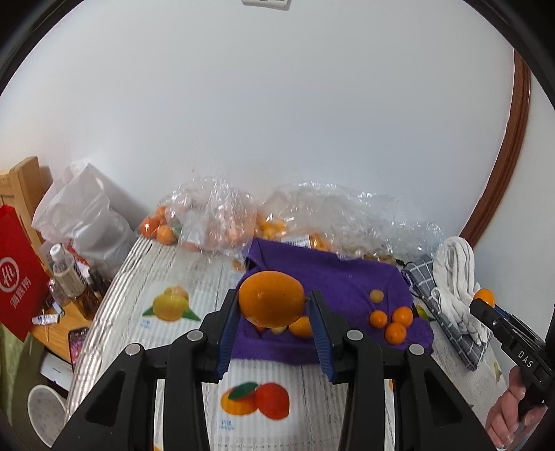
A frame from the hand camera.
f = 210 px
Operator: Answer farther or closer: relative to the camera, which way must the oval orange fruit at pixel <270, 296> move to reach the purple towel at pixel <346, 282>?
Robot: farther
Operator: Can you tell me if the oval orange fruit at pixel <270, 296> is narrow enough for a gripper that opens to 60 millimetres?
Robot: Yep
